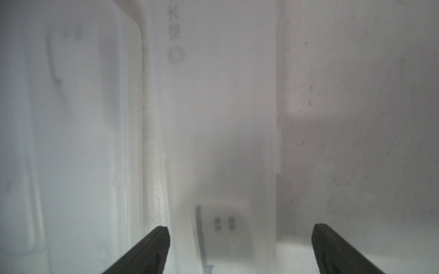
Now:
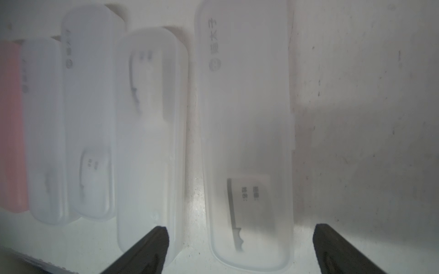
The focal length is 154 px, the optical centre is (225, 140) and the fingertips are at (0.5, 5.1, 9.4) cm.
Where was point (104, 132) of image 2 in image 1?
[18, 138]
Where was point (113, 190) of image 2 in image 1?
[40, 217]
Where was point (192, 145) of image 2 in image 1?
[150, 158]
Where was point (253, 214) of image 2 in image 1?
[228, 247]
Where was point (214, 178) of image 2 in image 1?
[179, 203]
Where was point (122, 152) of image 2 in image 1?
[48, 168]
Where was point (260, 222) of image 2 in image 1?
[237, 254]
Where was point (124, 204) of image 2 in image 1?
[57, 238]
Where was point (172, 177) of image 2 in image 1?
[123, 202]
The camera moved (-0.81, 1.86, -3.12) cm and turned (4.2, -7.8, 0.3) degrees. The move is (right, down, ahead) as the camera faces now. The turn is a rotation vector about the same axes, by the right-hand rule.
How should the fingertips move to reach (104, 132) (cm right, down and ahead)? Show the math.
Same point in image 1: (18, 138)
Lens distortion: small
With the camera's turn undone = (18, 138) rotated by (-4.2, 7.8, -0.3) degrees = (68, 150)
Shift in x = 68 - 104 = -36 px
Pixels from centre = 68 - 225 = -157 px
Depth = (focal length * move right - pixels from centre * move ahead) / shift = (154 * (-0.81) - (-157) * (-3.12)) / (-36) = (-124.74 - 489.84) / (-36) = -614.58 / (-36) = 17.1 cm
Right of the camera: about -13.6 cm
Down from the camera: about -0.9 cm
From the fingertips = (right, down, depth) - fingertips = (-13.6, -0.9, 17.1) - (0.5, 5.1, 9.4) = (-14.1, -6.0, 7.7) cm
Would closing now pinch that exact spot? no
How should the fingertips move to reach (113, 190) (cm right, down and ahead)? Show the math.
Same point in image 1: (40, 217)
Lens distortion: small
With the camera's turn undone = (40, 217) rotated by (-4.2, 7.8, -0.3) degrees = (79, 221)
Shift in x = 79 - 113 = -34 px
Pixels from centre = 79 - 225 = -146 px
Depth = (focal length * move right - pixels from centre * move ahead) / shift = (154 * (-0.81) - (-146) * (-3.12)) / (-34) = (-124.74 - 455.52) / (-34) = -580.26 / (-34) = 17.1 cm
Right of the camera: about -12.5 cm
Down from the camera: about 5.1 cm
From the fingertips = (right, down, depth) - fingertips = (-12.5, 5.1, 17.1) - (0.5, 5.1, 9.4) = (-13.0, 0.0, 7.7) cm
Would closing now pinch that exact spot? no
